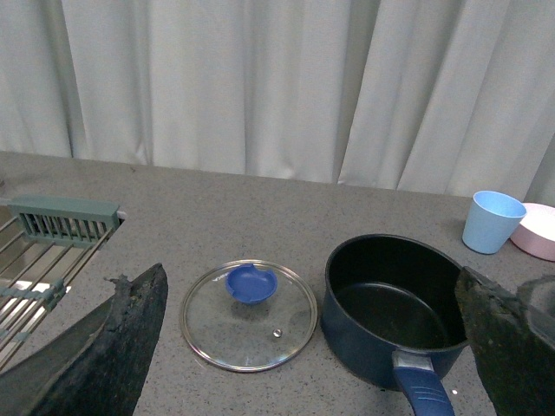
Which is closest to the camera between point (143, 212) and point (400, 184)?

Point (143, 212)

What's the distance between point (400, 184) and point (252, 339) (centimeters)?

About 46.9 centimetres

How much distance lies between point (331, 89) and point (143, 212), point to point (centimeters)?

About 39.7 centimetres

